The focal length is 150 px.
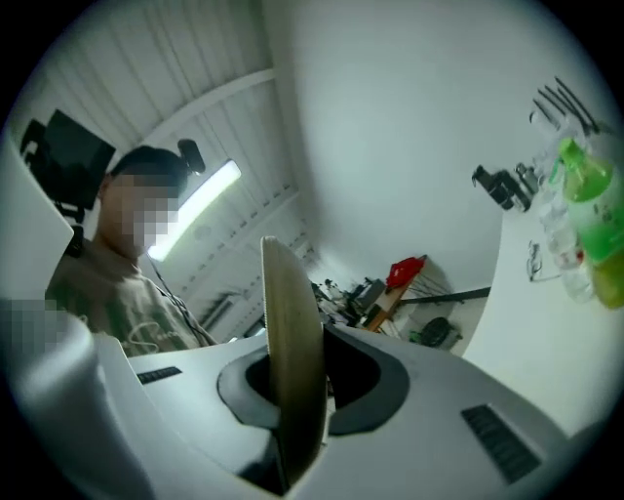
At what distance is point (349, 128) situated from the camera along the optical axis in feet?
3.049

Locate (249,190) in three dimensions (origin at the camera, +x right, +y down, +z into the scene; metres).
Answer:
(-0.915, -0.877, 1.872)

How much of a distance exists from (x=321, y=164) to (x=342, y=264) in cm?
243.9

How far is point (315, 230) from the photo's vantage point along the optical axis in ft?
10.636

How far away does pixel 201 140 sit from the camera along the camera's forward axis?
3.266ft

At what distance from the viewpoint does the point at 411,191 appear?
979 mm

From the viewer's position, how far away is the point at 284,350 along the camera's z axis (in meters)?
0.067

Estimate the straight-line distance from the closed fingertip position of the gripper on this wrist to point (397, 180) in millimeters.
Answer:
1278

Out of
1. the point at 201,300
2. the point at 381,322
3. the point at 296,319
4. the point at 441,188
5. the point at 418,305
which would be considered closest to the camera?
the point at 296,319

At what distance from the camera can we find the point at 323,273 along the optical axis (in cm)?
505.9

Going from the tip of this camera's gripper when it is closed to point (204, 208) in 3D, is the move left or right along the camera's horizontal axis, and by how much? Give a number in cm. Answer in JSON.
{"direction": "left", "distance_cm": 104.9}

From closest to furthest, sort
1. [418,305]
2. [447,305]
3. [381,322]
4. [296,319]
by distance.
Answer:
[296,319]
[381,322]
[447,305]
[418,305]

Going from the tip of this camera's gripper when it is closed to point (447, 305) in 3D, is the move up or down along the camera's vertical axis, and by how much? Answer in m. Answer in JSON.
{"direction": "down", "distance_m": 0.645}

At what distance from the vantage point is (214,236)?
192.4 centimetres

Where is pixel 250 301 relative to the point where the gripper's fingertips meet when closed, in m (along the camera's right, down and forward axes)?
(-1.858, 1.323, 3.857)

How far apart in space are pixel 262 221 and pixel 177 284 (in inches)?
68.93

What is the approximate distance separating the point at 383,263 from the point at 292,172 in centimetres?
196.3

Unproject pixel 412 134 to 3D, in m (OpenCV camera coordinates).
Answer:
(0.597, -0.725, 0.650)

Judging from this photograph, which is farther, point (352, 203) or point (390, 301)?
point (352, 203)

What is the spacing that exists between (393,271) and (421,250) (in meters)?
0.399

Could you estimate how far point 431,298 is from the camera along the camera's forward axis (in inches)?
69.33

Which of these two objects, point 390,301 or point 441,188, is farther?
point 390,301

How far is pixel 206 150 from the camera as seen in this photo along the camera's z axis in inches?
43.58

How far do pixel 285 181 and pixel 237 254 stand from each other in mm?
1571

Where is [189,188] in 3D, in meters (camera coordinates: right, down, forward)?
(-1.352, -0.700, 1.239)

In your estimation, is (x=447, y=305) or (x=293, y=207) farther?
(x=293, y=207)

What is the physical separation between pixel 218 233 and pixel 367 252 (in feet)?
7.497
